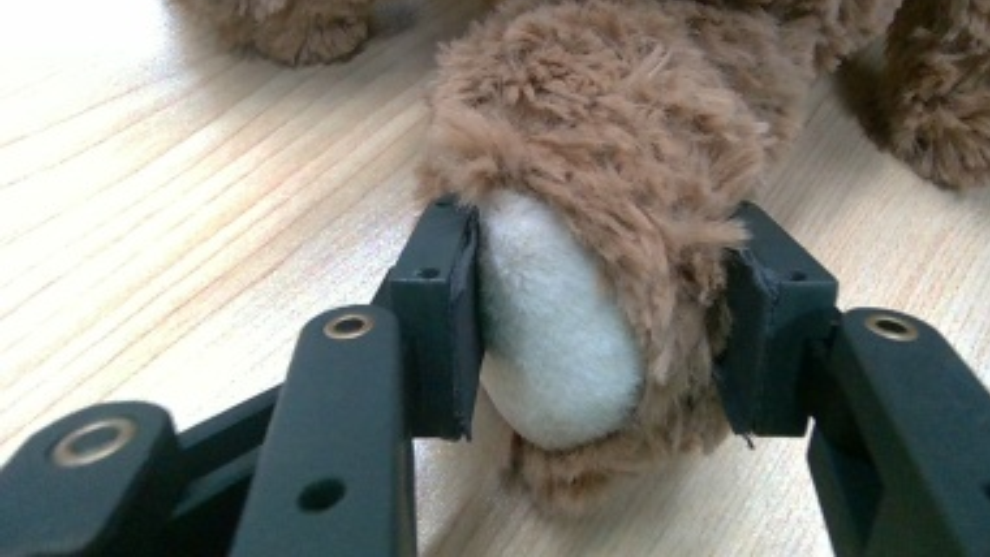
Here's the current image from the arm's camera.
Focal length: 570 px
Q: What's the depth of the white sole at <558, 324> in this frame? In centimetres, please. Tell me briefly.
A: Seen from the camera, the white sole at <558, 324> lies at a depth of 8.3 cm.
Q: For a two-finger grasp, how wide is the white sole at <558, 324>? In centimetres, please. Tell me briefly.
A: Width-wise, the white sole at <558, 324> comes in at 2.1 cm.
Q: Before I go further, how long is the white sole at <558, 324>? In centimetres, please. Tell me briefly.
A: The longest visible dimension of the white sole at <558, 324> is 3.6 cm.
